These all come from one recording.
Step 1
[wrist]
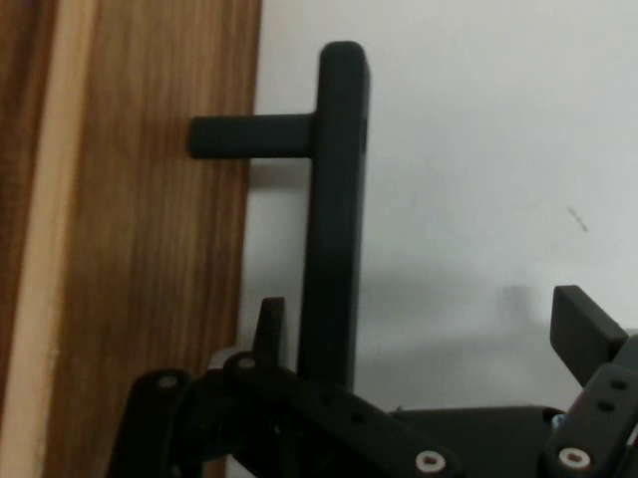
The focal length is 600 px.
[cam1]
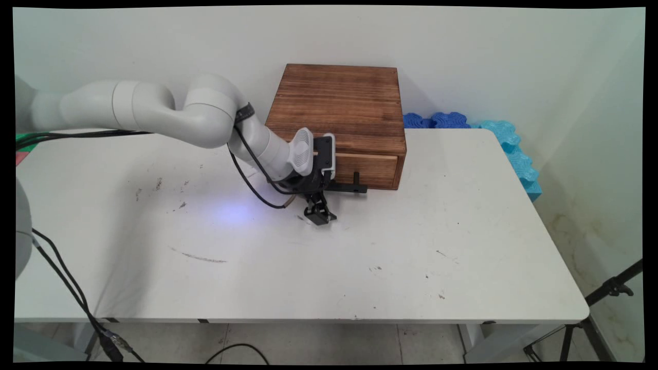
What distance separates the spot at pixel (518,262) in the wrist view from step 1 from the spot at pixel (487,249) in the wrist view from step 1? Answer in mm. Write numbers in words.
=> Twelve millimetres.
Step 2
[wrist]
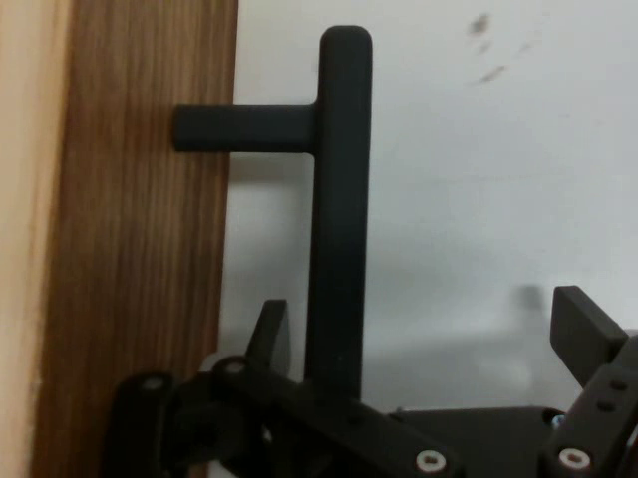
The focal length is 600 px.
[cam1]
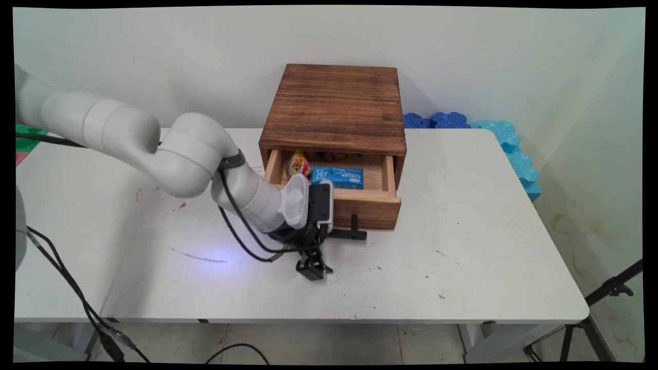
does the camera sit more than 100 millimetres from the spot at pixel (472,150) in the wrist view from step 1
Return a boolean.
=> True
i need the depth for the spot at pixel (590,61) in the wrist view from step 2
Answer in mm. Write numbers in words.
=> Two hundred six millimetres.
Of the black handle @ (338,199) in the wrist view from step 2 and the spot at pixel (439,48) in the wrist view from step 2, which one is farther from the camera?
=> The spot at pixel (439,48) in the wrist view from step 2.
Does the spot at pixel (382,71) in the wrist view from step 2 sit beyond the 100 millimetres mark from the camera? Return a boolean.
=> True
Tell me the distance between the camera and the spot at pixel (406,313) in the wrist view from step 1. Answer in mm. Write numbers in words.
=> Two hundred twenty-five millimetres.
